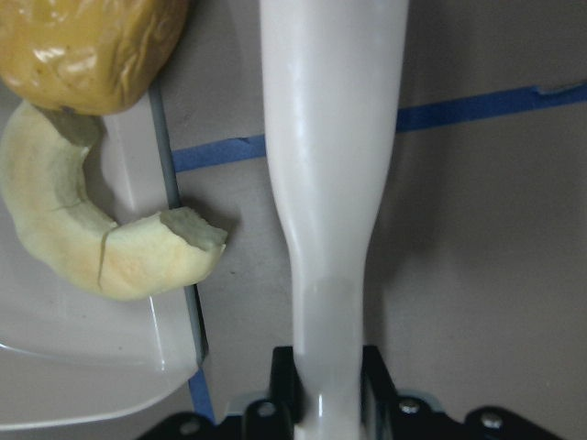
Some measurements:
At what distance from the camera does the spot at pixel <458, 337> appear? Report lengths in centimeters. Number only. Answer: 19.4
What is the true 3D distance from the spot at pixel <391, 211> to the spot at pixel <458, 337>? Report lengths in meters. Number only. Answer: 0.067
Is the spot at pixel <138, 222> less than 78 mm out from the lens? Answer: nope
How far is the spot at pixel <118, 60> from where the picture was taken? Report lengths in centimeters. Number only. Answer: 15.1
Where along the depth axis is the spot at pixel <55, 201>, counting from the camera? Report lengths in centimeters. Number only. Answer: 17.9
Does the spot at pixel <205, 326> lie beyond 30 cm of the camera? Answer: nope
